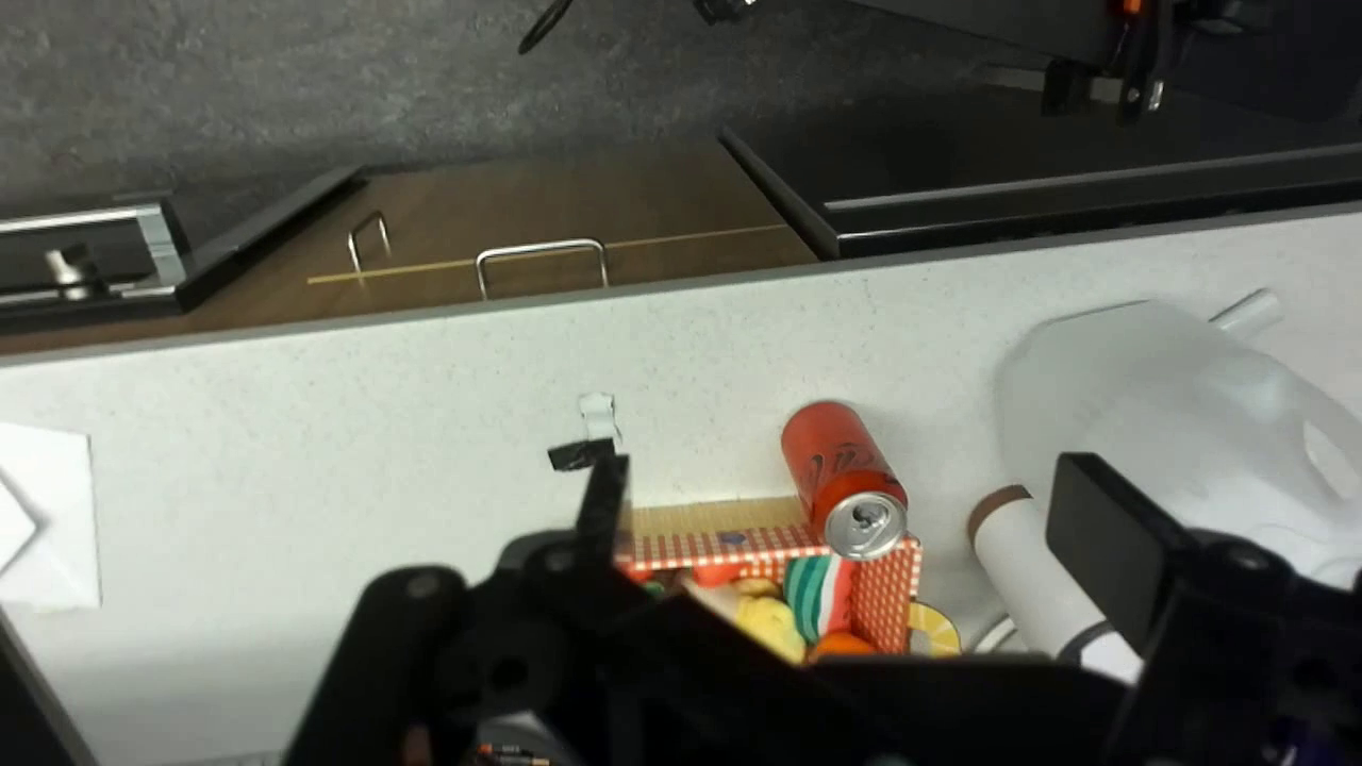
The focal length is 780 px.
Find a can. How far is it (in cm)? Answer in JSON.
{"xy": [853, 496], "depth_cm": 49.9}
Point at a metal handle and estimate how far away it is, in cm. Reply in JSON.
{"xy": [555, 246], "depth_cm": 67.8}
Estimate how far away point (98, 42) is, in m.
1.22
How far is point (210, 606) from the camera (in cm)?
64.5
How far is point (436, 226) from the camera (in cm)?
83.6
